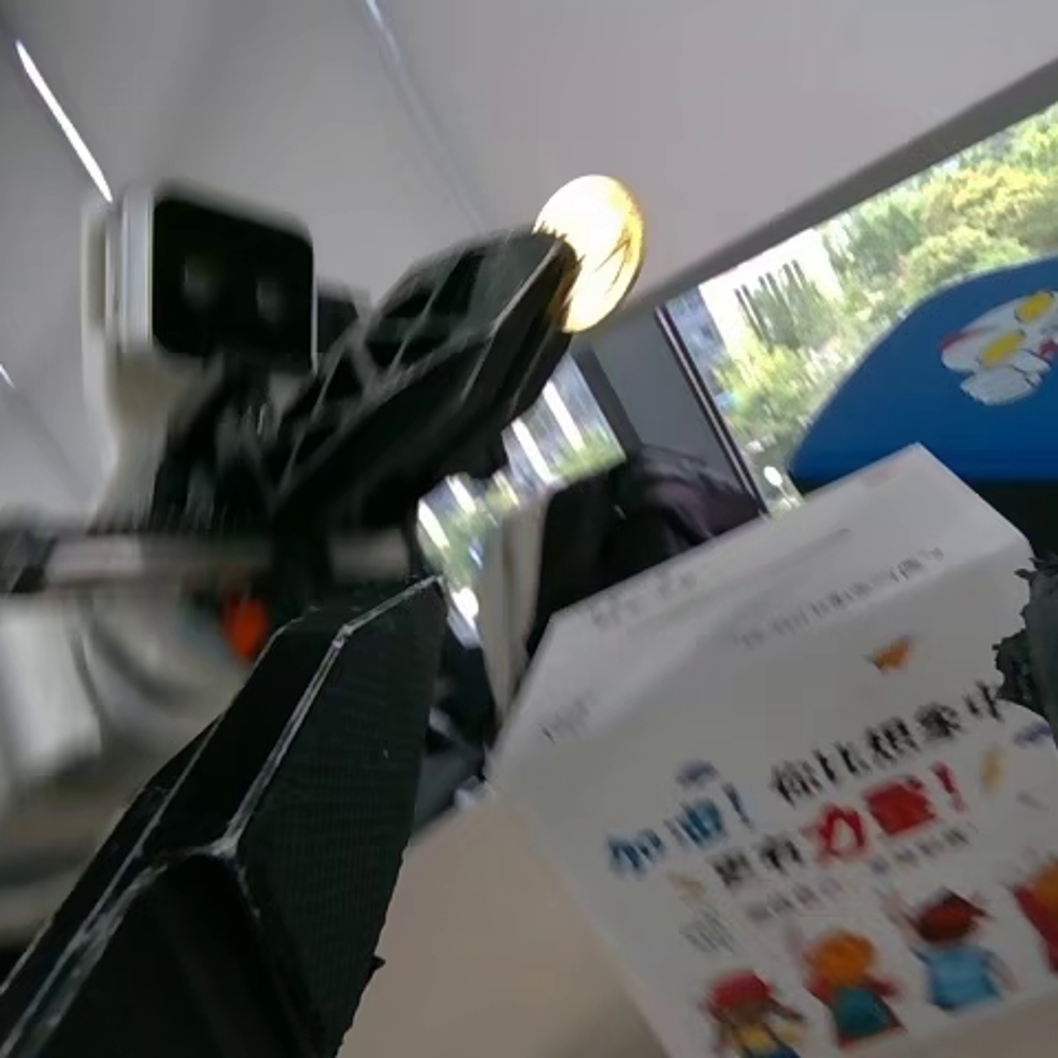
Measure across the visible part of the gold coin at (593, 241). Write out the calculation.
Real span ≈ 2.2 cm
Edges: (576, 178), (613, 310)
Apparent span = sqrt((613 - 576)^2 + (310 - 178)^2) = 137 px
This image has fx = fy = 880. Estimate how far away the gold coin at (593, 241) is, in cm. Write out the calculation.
Distance = focal length * real span / apparent span = 880 * 2.2 / 137 = 14.1 cm
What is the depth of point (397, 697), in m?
0.09
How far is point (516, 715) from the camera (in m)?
0.29
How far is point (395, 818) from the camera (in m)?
0.08
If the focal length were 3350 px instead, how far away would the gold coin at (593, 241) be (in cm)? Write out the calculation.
Distance = focal length * real span / apparent span = 3350 * 2.2 / 137 = 53.8 cm
